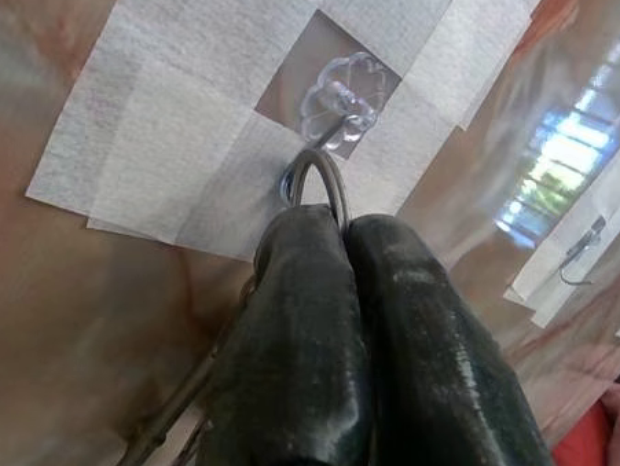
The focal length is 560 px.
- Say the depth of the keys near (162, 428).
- approx. 5.4 in
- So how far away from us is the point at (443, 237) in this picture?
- approx. 7.0 in
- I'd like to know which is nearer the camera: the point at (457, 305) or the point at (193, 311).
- the point at (457, 305)
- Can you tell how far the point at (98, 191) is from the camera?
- approx. 3.6 in
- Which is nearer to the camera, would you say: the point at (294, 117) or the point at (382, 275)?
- the point at (382, 275)
